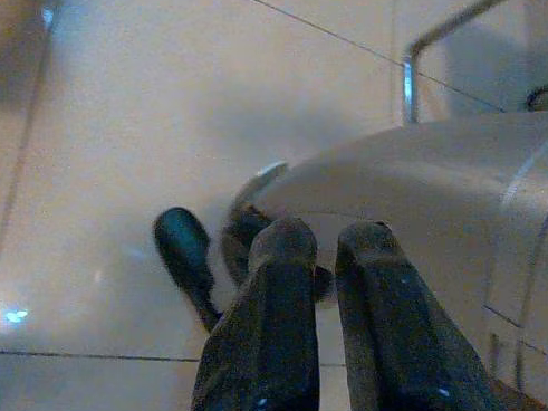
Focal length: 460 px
Question: How much distance separates the camera from the surface at x=367, y=268?
(A) 110 millimeters
(B) 55 millimeters
(C) 78 millimeters
(D) 157 millimeters
Answer: C

Question: From the camera, how far is the surface at x=29, y=134?
(A) 2320 millimeters
(B) 4724 millimeters
(C) 1140 millimeters
(D) 560 millimeters
Answer: D

Question: How far from the camera would you say the surface at x=178, y=9 is?
(A) 2990 millimeters
(B) 1404 millimeters
(C) 659 millimeters
(D) 6368 millimeters
Answer: C

